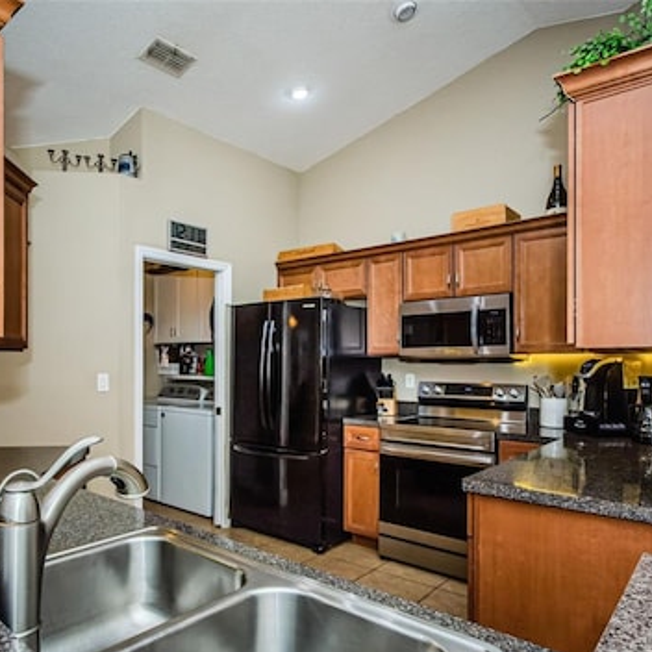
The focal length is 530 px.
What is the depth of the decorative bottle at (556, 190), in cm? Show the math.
Endpoints: (556, 163), (556, 211)
Real span ≈ 29.5 cm
Span in the image = 211 - 163 = 48 px
Depth = focal length * real span / span in the image = 530 * 29.5 / 48 = 325.7 cm
